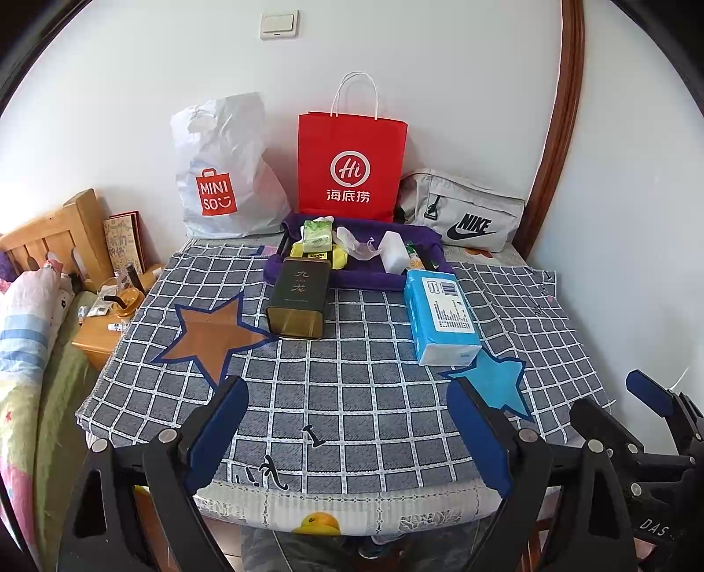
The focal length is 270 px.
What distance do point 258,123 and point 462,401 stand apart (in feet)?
1.736

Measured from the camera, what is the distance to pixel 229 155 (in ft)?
1.358

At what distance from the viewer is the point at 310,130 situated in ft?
1.535

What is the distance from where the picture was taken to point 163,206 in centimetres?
64.8

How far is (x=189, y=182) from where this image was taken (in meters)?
0.456

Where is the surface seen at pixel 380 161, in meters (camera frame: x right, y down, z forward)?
(0.071, -0.308, 0.518)

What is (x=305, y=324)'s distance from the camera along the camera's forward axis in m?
0.374

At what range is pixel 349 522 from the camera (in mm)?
220

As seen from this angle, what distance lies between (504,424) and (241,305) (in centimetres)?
42.1

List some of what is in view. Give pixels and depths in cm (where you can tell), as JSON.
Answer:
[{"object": "checked cloth", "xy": [353, 397], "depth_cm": 33.1}, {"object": "wooden headboard", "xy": [57, 233]}, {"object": "red paper bag", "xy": [350, 164], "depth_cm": 52.2}, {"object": "white MINISO plastic bag", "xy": [222, 177], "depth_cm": 43.6}, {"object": "grey Nike pouch", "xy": [466, 216], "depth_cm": 58.5}, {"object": "light switch", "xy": [279, 24]}]

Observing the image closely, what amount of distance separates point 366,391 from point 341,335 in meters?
0.100

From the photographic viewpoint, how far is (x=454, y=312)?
0.380 m

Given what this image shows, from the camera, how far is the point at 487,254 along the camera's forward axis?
641 millimetres

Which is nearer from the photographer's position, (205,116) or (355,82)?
(205,116)

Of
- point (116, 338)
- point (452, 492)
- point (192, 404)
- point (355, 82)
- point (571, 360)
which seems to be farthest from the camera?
point (116, 338)

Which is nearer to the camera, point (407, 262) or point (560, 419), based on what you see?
point (560, 419)

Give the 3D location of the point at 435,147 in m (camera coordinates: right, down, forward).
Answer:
(0.233, -0.419, 0.602)

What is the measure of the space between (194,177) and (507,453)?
1.996 ft
